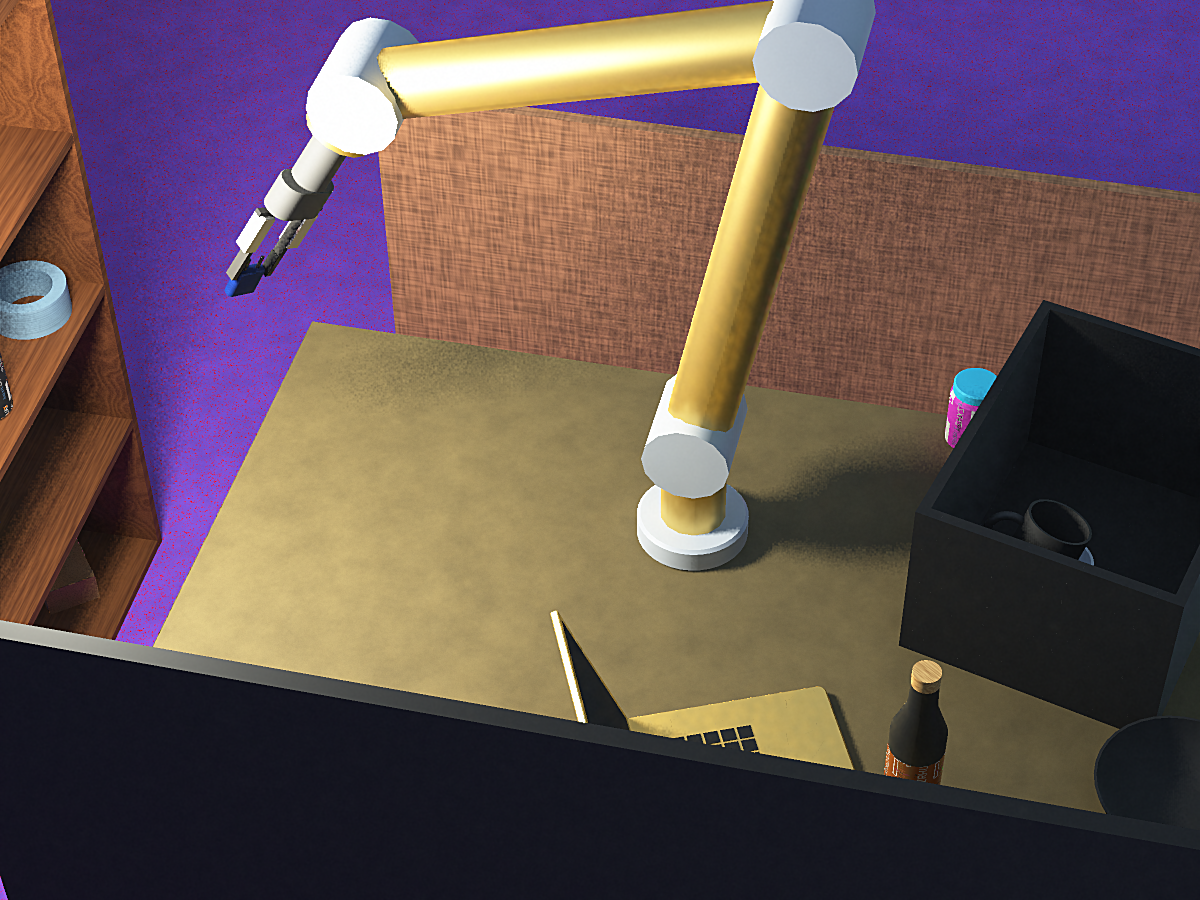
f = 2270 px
Give me the direct distance from pixel (x=1173, y=511) to the bottle at (x=919, y=729).
A) 107 cm
B) 62 cm
B)
Estimate the distance from the camera to the plug at (x=246, y=279).
A) 262 cm
B) 467 cm
A)
How far does the plug at (x=246, y=279) sit from pixel (x=620, y=87)?
A) 32 cm
B) 56 cm
C) 11 cm
D) 18 cm
B)
Okay, pixel (x=1173, y=511) versus the bottle at (x=919, y=729): which one's closer to the camera?
A) pixel (x=1173, y=511)
B) the bottle at (x=919, y=729)
B)
Work out how far pixel (x=939, y=408) is from the camera's viewpoint.
A) 637 cm
B) 335 cm
B)
how far between pixel (x=795, y=694) and pixel (x=116, y=511)
A) 85 cm
B) 141 cm
B)
what depth is pixel (x=795, y=694) at
A) 414 cm
B) 254 cm
B)
